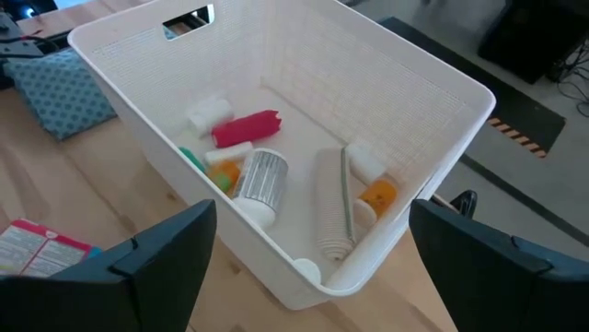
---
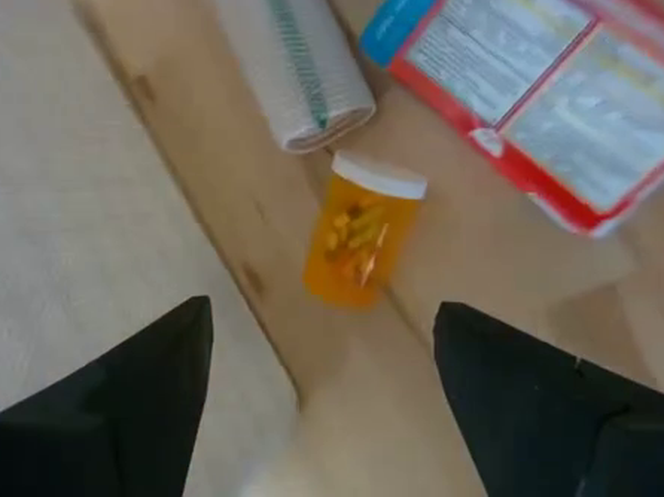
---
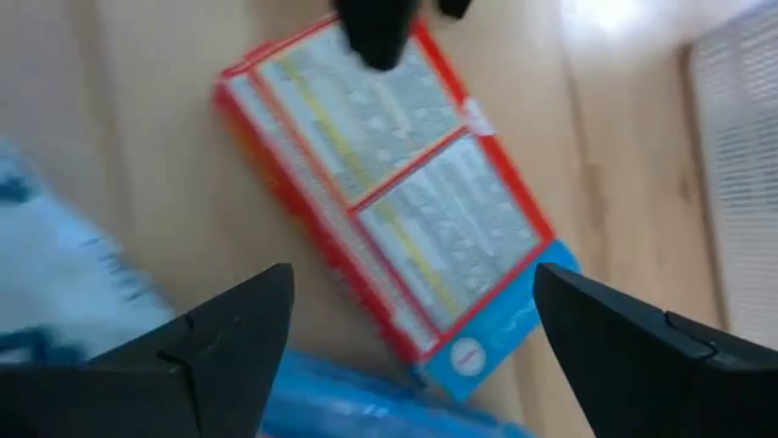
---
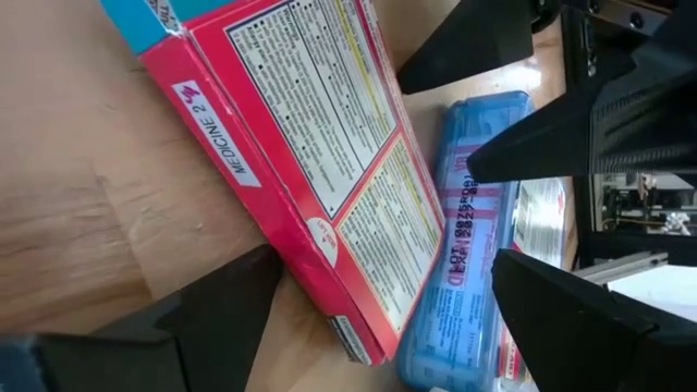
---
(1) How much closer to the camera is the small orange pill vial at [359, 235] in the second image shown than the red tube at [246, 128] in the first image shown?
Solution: 24.4 cm
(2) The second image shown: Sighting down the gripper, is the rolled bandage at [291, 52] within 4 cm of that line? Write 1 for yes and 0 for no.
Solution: 0
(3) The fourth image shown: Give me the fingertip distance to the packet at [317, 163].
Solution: approx. 3.7 cm
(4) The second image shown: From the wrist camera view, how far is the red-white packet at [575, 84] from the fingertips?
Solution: approx. 15.6 cm
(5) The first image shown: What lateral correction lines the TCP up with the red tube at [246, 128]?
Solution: left: 8.7 cm
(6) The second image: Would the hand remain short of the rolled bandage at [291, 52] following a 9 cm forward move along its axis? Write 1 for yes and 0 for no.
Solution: 1
